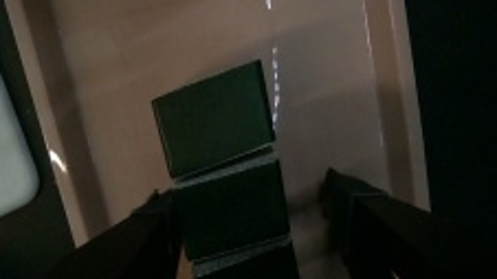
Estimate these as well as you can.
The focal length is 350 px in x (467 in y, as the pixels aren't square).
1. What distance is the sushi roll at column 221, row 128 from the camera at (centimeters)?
12.2 centimeters.
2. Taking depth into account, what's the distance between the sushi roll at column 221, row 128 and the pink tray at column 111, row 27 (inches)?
I get 2.4 inches.
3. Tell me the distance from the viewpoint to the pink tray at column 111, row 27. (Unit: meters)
Approximately 0.144 meters.
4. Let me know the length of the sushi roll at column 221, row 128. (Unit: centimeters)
Best guess, 3.9 centimeters.
